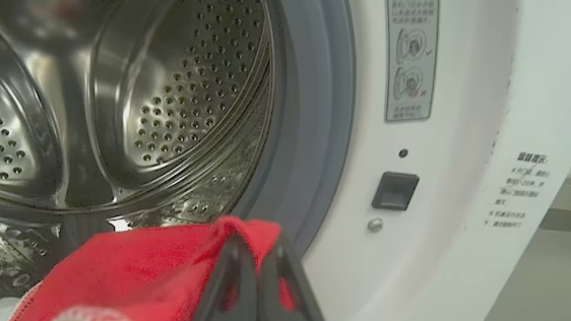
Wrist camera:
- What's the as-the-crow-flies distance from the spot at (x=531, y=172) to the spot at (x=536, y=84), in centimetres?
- 5.3 centimetres
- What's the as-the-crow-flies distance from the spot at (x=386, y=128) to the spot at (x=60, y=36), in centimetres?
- 39.4 centimetres
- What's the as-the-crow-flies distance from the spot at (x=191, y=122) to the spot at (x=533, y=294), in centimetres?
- 86.3 centimetres
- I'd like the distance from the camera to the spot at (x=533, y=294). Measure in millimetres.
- Maybe 1069 millimetres.
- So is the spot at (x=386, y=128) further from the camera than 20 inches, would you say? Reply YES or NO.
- NO.
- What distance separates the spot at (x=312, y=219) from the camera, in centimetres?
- It's 26.1 centimetres away.
